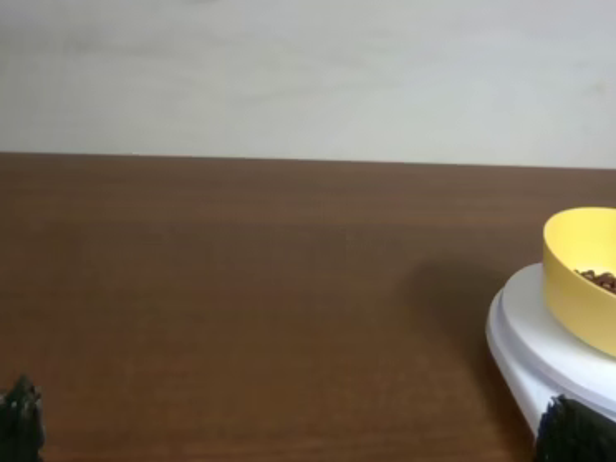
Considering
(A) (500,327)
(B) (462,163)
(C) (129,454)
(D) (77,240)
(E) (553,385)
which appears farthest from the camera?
(B) (462,163)

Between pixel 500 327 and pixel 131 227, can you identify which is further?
pixel 131 227

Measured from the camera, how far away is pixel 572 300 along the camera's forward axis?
31.2 centimetres

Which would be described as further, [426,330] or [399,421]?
[426,330]

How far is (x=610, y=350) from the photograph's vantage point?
0.305 meters

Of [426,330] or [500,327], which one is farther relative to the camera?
[426,330]

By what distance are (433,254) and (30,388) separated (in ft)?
1.056

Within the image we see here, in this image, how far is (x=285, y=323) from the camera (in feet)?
1.229

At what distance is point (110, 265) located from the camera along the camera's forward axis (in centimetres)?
42.0

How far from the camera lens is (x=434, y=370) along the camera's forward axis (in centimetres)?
34.6

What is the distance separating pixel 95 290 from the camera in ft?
1.291

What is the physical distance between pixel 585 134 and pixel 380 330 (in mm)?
426

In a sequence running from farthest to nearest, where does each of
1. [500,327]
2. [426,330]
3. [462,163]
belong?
[462,163]
[426,330]
[500,327]

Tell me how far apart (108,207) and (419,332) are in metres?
0.308

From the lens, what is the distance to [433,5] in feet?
1.825

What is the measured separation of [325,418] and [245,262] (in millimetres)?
165

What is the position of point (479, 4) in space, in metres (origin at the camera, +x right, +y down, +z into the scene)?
(0.177, -0.235, 0.559)

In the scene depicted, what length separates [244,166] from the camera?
601 mm

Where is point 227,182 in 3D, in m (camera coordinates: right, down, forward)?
(-0.084, -0.050, 0.564)

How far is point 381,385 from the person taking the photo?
1.086 ft

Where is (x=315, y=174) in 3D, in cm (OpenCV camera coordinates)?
(0.8, -6.2, 59.5)

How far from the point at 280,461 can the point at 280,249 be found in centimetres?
20.7

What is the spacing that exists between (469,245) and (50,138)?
46.1 cm
